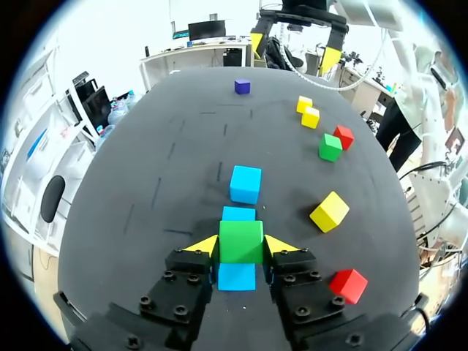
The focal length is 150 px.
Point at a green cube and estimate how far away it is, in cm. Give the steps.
Location: (241, 237)
Opposite edges: (219, 242), (262, 242)
Size in the image = 262 - 219 = 43 px
Physical size ≈ 2.9 cm
Distance from the camera = focal length × physical size / size in the image = 150 × 2.9 / 43 = 10.1 cm
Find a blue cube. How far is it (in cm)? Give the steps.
Location: (246, 179)
Opposite edges: (242, 202), (248, 166)
Size in the image = √((248 - 242)² + (202 - 166)²) = 36 px
Physical size ≈ 4.1 cm
Distance from the camera = focal length × physical size / size in the image = 150 × 4.1 / 36 = 17.1 cm
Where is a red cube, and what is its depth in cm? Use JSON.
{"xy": [344, 133], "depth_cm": 22.2}
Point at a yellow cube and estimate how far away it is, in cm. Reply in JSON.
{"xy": [330, 212], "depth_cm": 14.0}
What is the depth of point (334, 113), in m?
0.319
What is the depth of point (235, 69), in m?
0.480
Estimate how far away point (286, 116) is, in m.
0.289
